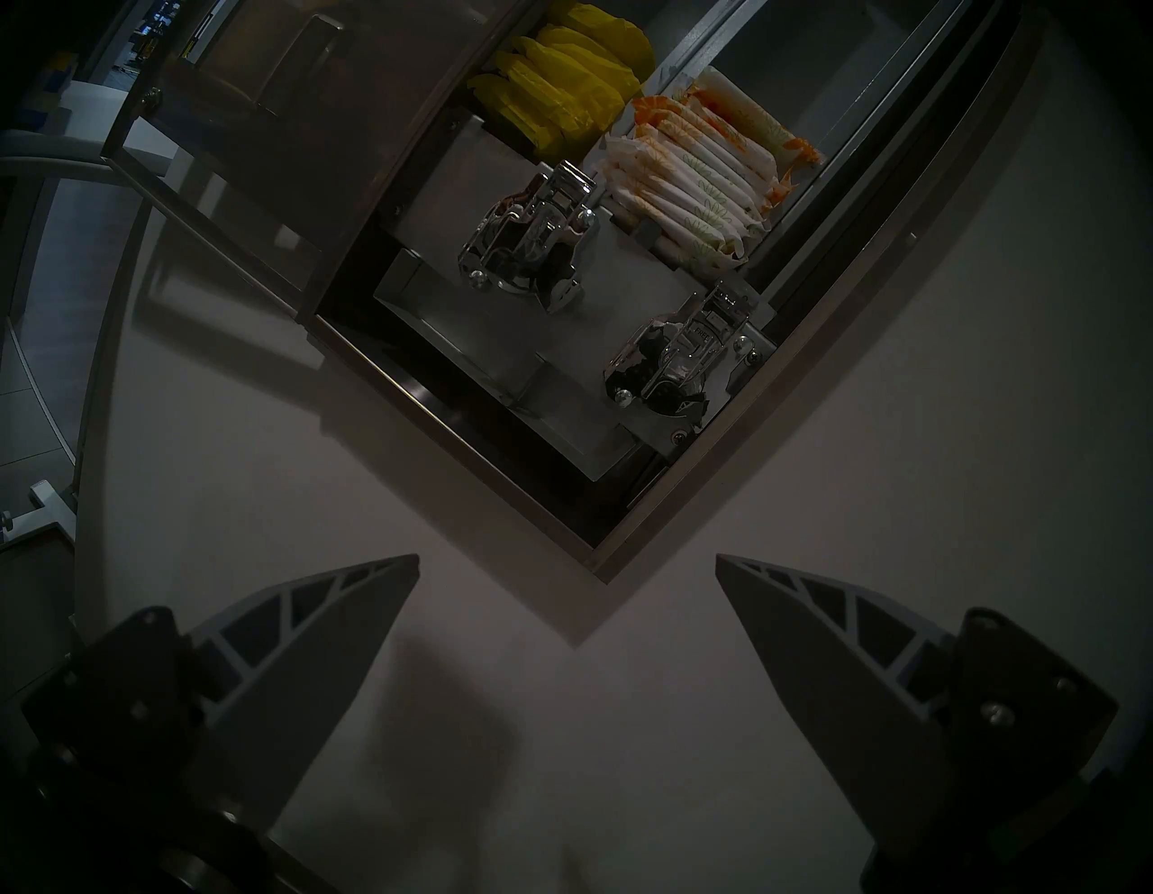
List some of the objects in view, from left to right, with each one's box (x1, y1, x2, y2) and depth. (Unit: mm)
- yellow wrapped pad: [466, 73, 565, 164], 275 mm
- yellow wrapped pad: [494, 51, 596, 146], 264 mm
- yellow wrapped pad: [513, 37, 624, 132], 260 mm
- yellow wrapped pad: [536, 25, 627, 67], 258 mm
- yellow wrapped pad: [548, 0, 655, 82], 248 mm
- yellow wrapped pad: [554, 44, 641, 102], 256 mm
- white orange wrapped pad: [687, 66, 823, 172], 235 mm

